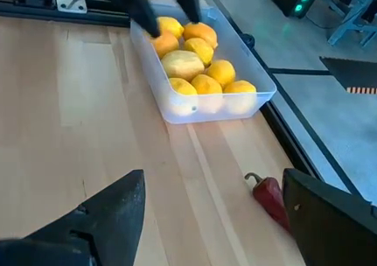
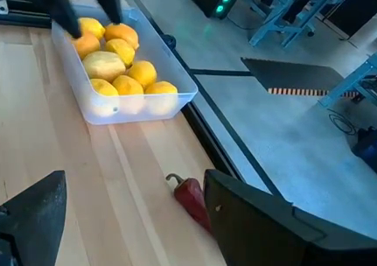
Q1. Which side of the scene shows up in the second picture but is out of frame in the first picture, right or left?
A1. Right

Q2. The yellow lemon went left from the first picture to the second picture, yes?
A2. Yes

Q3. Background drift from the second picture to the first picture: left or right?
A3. Right

